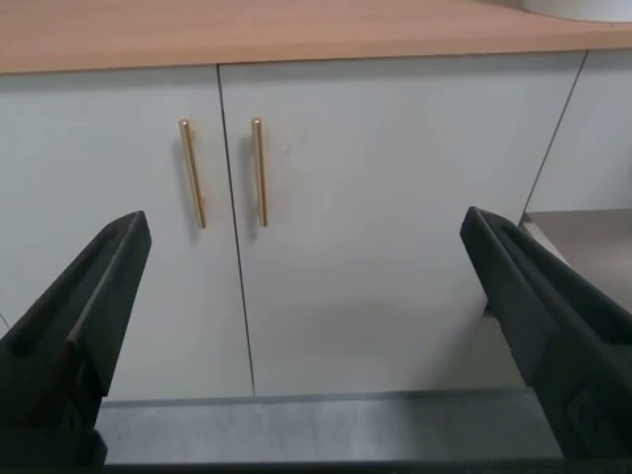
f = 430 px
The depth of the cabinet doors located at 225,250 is 24.2 inches.
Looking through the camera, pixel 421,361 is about 33.8 inches away.
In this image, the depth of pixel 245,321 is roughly 28.4 inches.
